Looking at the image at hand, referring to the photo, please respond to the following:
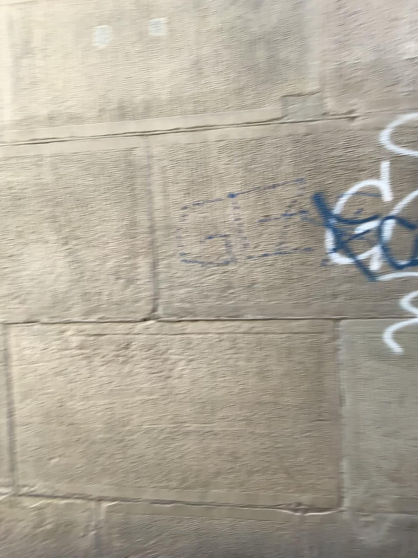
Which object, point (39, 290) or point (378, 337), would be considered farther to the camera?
point (39, 290)

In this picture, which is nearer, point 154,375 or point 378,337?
point 378,337

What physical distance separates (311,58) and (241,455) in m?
1.86

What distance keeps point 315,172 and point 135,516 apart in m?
1.90

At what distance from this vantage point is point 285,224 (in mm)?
2139

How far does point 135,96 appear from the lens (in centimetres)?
222

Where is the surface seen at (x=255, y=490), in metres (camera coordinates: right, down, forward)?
(0.22, 1.02, 2.23)

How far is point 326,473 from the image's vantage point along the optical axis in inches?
85.3

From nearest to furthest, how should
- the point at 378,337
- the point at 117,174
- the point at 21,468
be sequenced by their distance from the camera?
the point at 378,337 → the point at 117,174 → the point at 21,468

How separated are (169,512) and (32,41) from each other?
2.42m

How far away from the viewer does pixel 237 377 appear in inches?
87.1

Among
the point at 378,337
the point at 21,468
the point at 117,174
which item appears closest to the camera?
the point at 378,337

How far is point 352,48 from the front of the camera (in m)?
2.04

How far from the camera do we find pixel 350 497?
7.06 ft

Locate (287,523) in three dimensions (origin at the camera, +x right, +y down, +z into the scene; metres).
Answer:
(0.37, 1.17, 2.21)

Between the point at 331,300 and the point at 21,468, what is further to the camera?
the point at 21,468

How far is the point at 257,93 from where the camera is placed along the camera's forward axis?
2.12 meters

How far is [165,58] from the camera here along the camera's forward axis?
2.18 metres

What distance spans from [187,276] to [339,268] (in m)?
0.71

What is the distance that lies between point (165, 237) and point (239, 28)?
1.01 metres

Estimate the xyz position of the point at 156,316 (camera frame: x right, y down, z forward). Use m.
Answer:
(-0.26, 0.19, 2.27)

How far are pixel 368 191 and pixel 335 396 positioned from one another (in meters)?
0.94

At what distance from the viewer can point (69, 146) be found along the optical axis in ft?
7.50
